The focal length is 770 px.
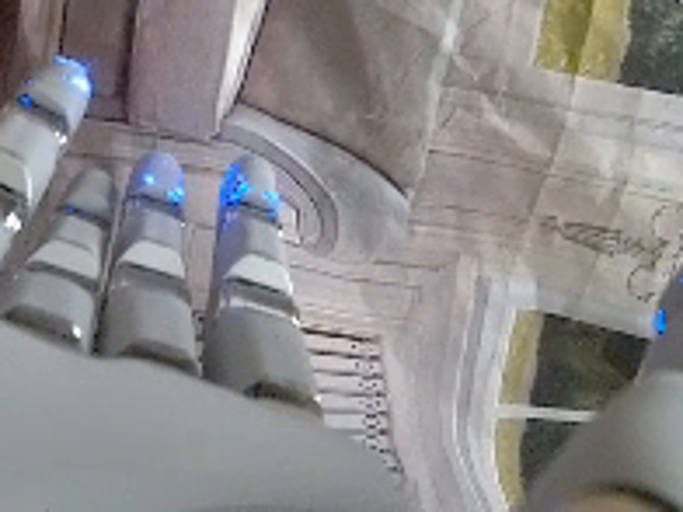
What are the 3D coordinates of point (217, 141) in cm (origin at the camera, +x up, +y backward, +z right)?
(8.1, -56.9, -9.6)

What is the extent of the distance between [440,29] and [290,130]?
0.138 meters

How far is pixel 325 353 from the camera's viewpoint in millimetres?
608

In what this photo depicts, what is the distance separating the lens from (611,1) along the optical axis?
2.048 ft

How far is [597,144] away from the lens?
643mm

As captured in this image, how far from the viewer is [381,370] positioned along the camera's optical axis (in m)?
0.650

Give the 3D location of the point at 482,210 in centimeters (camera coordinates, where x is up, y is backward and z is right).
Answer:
(3.8, -66.4, 11.1)

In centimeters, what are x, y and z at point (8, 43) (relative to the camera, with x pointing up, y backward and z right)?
(14.2, -52.0, -24.2)

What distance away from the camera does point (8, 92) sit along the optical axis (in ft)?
1.707

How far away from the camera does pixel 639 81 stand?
64.0cm

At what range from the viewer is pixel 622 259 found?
0.684 meters

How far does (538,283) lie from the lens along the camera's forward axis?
2.288 ft

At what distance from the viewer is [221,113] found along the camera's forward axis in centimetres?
57.2
